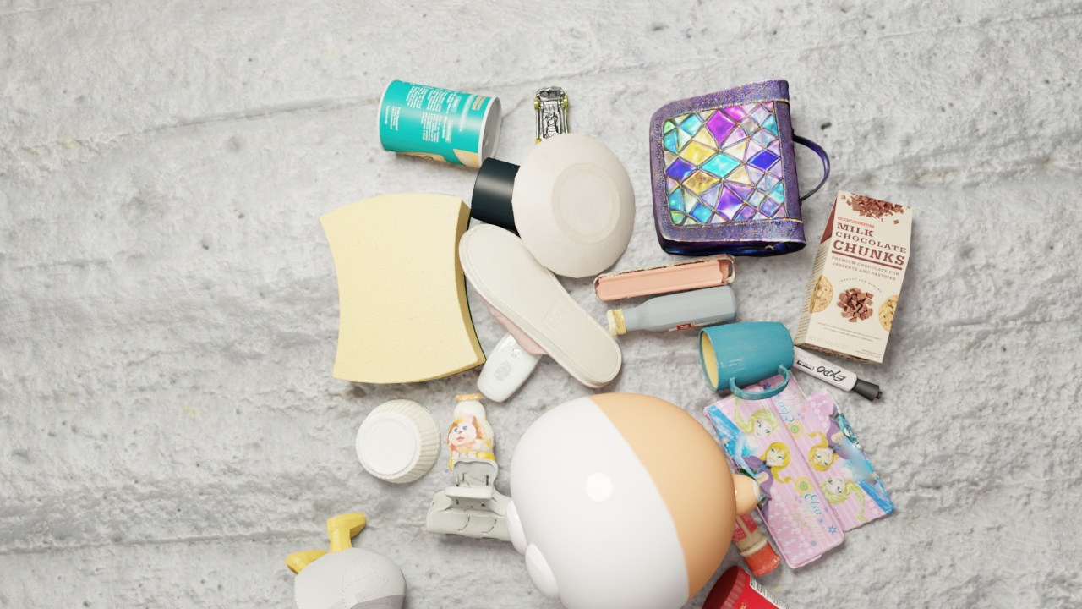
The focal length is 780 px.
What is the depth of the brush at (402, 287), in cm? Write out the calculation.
Opposite edges: (400, 194), (400, 384)
True span parallel to the image plane ≈ 25.8 cm
Span in pixels = 384 - 194 = 190 px
Depth = focal length × true span / span in pixels = 780 × 25.8 / 190 = 105.9 cm
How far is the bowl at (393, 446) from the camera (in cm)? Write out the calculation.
Opposite edges: (355, 441), (440, 441)
True span parallel to the image plane ≈ 11.4 cm
Span in pixels = 440 - 355 = 85 px
Depth = focal length × true span / span in pixels = 780 × 11.4 / 85 = 104.6 cm
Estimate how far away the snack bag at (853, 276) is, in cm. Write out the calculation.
Opposite edges: (878, 199), (836, 355)
True span parallel to the image plane ≈ 20.8 cm
Span in pixels = √((878 - 836)² + (355 - 199)²) = 162 px
Depth = focal length × true span / span in pixels = 780 × 20.8 / 162 = 100.1 cm
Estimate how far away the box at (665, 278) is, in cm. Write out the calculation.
Opposite edges: (595, 288), (735, 268)
True span parallel to the image plane ≈ 18.5 cm
Span in pixels = √((735 - 595)² + (288 - 268)²) = 141 px
Depth = focal length × true span / span in pixels = 780 × 18.5 / 141 = 102.3 cm
